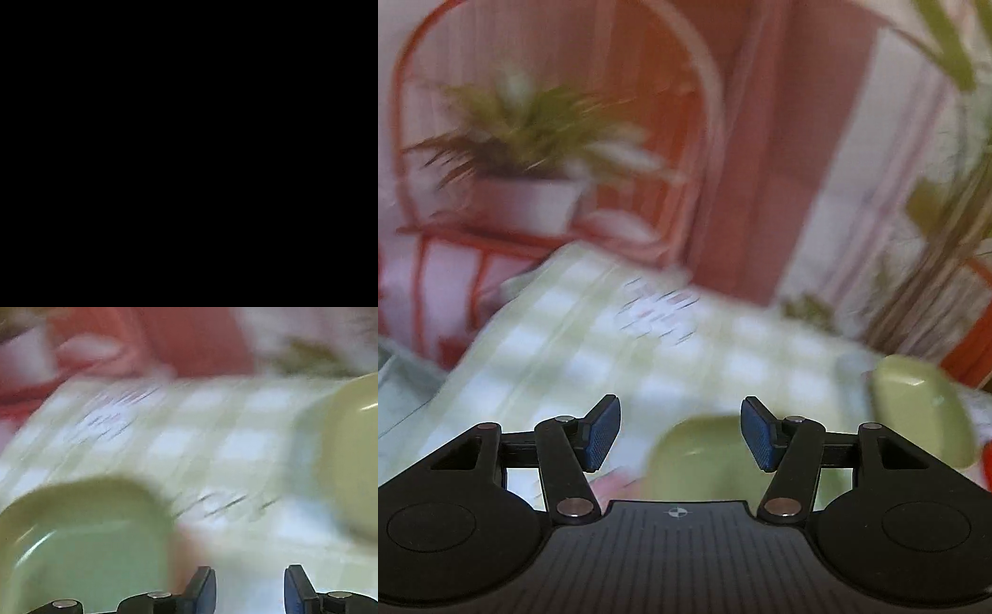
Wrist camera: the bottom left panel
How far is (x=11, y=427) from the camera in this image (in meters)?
0.670

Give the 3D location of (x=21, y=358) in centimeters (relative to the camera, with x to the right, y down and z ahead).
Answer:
(-22.7, -13.5, 54.5)

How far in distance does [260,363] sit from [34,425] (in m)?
0.264

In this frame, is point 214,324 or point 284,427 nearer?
point 284,427

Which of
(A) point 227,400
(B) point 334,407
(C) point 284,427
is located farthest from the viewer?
(A) point 227,400

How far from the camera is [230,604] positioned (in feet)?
0.772

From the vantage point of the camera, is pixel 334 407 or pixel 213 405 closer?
pixel 334 407

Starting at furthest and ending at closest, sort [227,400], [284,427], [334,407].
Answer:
[227,400] → [284,427] → [334,407]

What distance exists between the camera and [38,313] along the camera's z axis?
1.549 feet

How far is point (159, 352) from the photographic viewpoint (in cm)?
48.2

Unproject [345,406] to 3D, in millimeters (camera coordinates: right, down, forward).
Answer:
(109, -39, 292)

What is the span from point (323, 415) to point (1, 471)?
0.328m

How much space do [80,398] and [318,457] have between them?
0.314 m

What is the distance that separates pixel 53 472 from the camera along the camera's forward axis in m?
0.397

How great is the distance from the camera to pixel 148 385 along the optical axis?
1.503 feet

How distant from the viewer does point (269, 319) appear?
0.393 m

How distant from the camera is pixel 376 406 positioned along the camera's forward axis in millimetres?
291

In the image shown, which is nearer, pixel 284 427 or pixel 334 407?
pixel 334 407

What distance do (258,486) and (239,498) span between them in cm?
1.6

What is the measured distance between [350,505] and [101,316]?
0.341 metres

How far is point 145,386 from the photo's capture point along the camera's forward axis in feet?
1.500

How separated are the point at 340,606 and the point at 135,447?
0.999 ft

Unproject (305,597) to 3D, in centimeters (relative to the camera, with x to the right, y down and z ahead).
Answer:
(2.7, 3.3, 9.9)
